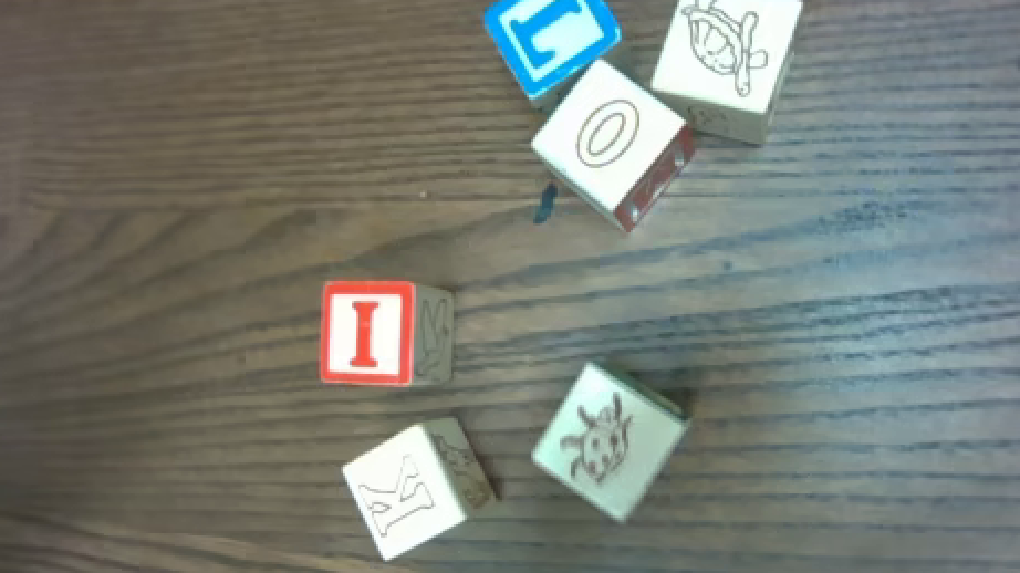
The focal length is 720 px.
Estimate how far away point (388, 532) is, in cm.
20.5
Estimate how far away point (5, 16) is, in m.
0.292
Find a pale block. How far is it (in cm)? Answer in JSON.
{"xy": [613, 144], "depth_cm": 18.7}
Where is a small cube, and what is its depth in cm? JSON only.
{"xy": [613, 432], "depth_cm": 18.6}
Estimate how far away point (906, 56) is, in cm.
19.5
